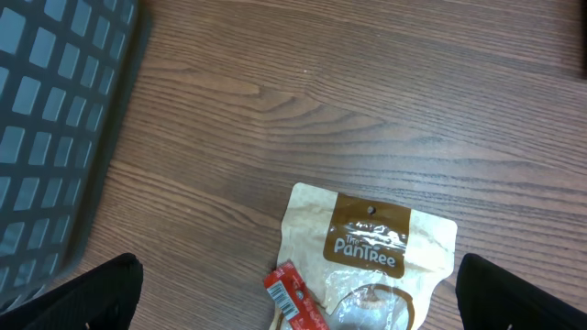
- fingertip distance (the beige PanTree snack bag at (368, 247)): 18.9 cm
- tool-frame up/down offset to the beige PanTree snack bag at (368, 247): 11.2 cm down
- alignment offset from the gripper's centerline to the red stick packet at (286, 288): 0.7 cm left, 14.8 cm down
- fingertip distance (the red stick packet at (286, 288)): 19.3 cm
